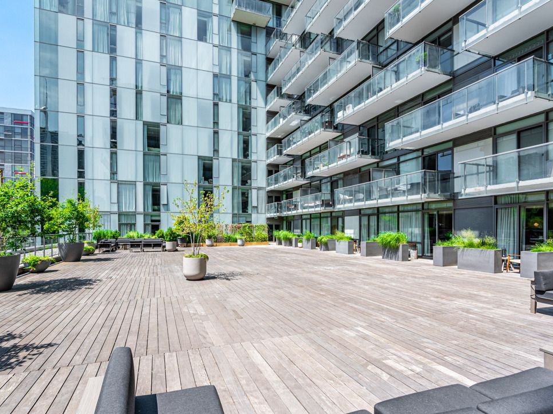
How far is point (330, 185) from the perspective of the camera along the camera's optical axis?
2373 centimetres

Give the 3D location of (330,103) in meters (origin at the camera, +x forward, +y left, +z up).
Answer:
(24.11, -4.18, 8.29)

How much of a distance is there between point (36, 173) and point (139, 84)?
11.2 m

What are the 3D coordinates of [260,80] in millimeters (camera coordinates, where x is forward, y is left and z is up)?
(30645, 1811, 13072)

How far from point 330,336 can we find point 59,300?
5721 mm

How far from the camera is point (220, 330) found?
4500 millimetres

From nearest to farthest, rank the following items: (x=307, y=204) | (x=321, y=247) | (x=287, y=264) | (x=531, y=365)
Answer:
(x=531, y=365) < (x=287, y=264) < (x=321, y=247) < (x=307, y=204)

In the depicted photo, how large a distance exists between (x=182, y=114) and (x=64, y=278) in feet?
70.0

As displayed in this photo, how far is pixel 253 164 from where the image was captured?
99.1 feet

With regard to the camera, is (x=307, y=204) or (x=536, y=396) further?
(x=307, y=204)

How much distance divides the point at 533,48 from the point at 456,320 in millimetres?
11847

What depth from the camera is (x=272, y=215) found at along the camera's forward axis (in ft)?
96.4

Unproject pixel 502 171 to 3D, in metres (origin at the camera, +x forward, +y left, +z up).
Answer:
(11.28, -7.94, 1.28)

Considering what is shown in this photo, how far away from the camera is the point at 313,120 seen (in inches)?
897

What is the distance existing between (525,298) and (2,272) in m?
11.9

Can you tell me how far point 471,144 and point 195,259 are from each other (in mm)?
12630

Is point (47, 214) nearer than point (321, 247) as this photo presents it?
Yes

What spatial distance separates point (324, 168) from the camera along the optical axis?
2100 cm

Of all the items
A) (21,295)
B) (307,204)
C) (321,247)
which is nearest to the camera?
(21,295)

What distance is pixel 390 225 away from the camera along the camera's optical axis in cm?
1782

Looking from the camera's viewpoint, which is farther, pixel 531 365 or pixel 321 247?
pixel 321 247

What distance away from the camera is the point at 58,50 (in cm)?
2255

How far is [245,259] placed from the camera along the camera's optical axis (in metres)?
14.5
